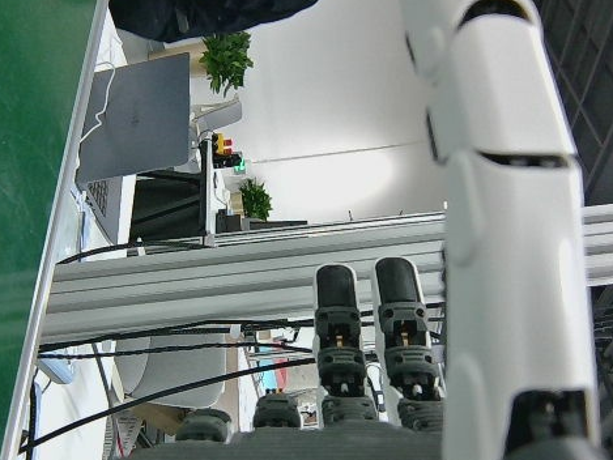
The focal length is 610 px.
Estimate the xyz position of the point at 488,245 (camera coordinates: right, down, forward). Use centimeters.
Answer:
(2.4, 0.2, 8.2)

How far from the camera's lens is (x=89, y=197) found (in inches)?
44.78

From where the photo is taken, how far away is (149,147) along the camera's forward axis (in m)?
1.17

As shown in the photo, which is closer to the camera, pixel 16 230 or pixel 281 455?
pixel 281 455

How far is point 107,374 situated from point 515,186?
1.18 metres

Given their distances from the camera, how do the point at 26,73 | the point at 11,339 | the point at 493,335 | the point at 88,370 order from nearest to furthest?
the point at 493,335 → the point at 11,339 → the point at 26,73 → the point at 88,370

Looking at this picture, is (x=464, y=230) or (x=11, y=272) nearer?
(x=464, y=230)

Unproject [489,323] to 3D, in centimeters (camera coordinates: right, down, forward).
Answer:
(2.4, 1.2, 7.9)

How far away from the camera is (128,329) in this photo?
48.0 centimetres

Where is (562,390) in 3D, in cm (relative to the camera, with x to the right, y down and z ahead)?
(3.2, 2.0, 7.5)

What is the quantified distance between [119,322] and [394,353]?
0.32 meters

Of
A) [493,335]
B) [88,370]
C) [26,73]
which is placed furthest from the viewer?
[88,370]

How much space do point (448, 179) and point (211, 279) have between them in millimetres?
410

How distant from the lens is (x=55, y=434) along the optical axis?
18.03 inches

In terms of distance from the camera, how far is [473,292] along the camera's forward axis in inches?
3.24

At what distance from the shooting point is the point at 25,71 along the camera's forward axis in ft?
1.08

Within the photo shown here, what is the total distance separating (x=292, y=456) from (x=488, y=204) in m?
0.05

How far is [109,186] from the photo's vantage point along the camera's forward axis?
128.4 centimetres

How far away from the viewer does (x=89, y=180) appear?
113.5 cm

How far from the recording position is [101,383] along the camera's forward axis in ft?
3.81

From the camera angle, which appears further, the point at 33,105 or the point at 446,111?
the point at 33,105

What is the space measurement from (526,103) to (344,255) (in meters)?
0.40
